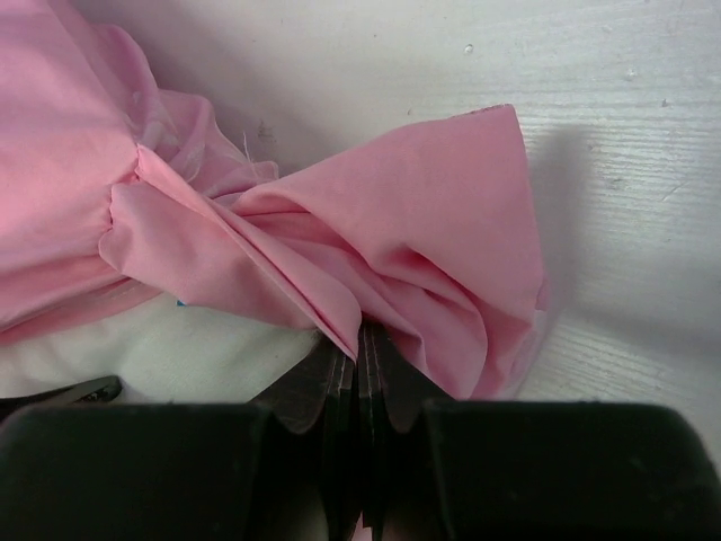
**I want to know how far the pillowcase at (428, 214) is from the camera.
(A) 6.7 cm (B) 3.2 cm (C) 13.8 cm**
C

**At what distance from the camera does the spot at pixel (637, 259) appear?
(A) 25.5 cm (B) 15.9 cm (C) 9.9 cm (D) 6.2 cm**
B

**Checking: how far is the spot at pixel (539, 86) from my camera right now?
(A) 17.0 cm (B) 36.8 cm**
A

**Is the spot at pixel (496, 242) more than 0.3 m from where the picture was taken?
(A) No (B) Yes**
A

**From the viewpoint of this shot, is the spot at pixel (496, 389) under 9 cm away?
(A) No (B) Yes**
A

